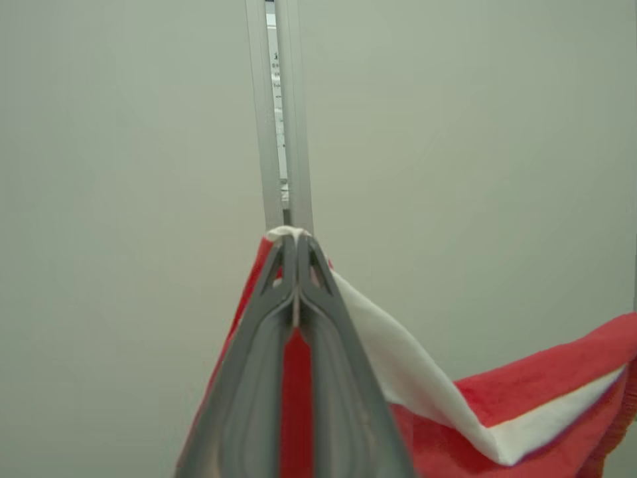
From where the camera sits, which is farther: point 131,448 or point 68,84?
point 131,448

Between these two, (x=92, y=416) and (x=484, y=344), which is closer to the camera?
(x=92, y=416)

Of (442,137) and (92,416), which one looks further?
(442,137)

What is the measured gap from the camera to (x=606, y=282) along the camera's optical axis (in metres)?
0.88

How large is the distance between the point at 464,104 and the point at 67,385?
840 millimetres

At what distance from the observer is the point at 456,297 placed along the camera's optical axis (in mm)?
687

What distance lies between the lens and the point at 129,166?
0.43 meters

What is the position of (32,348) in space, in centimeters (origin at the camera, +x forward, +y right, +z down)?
(40.3, -39.4, 15.2)

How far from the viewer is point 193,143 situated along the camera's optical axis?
467 mm

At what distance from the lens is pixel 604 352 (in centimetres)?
18.5

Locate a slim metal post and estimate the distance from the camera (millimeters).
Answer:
(295, 132), 541 millimeters

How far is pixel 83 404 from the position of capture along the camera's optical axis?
43.4cm

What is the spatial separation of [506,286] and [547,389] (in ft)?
2.08

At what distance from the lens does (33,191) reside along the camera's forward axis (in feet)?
1.28

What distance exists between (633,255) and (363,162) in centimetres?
85.1

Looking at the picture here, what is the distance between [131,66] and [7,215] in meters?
0.27

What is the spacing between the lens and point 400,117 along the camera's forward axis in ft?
2.00

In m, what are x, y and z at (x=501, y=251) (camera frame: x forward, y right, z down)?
(0.728, 0.388, 0.025)
